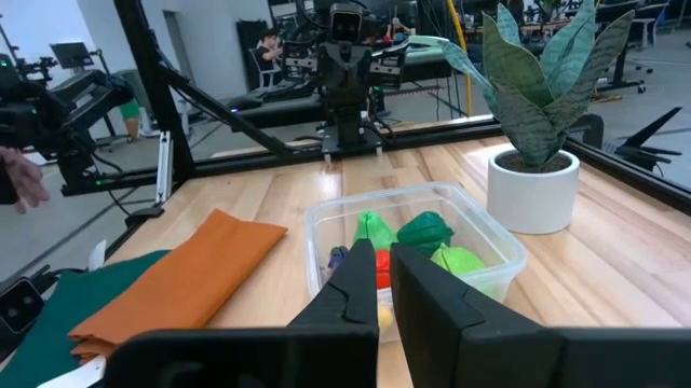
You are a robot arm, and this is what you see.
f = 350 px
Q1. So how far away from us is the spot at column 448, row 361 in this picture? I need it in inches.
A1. 2.4 in.

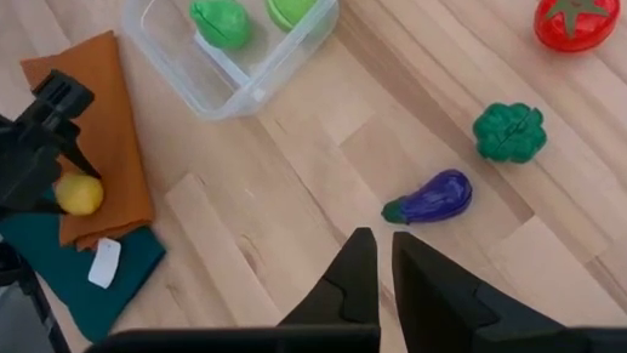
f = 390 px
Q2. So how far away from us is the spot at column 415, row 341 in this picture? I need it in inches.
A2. 3.2 in.

